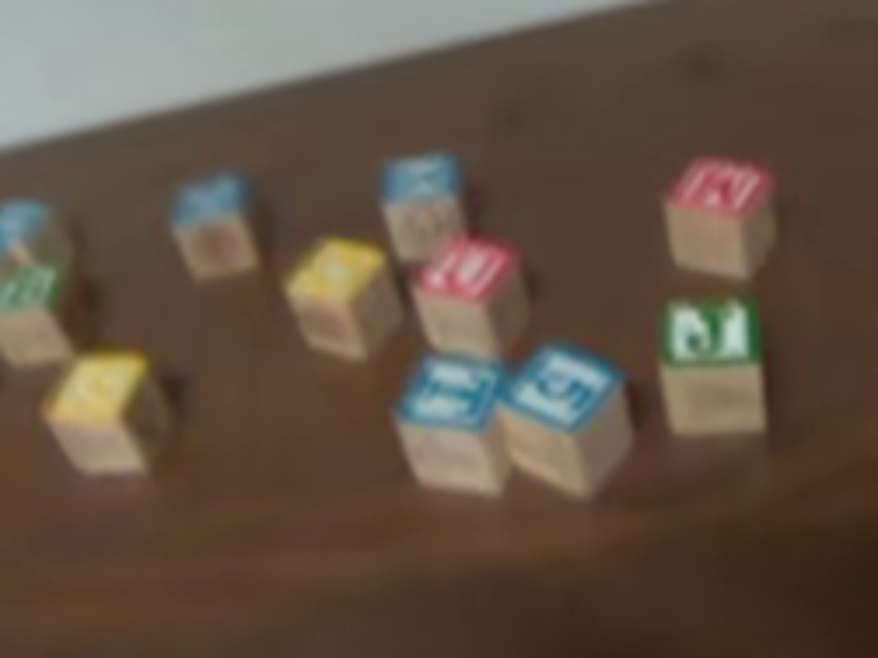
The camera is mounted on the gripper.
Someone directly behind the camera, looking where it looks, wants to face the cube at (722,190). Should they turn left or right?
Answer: right
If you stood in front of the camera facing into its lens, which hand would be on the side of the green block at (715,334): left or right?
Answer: left
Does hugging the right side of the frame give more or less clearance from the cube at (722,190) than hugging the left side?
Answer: less
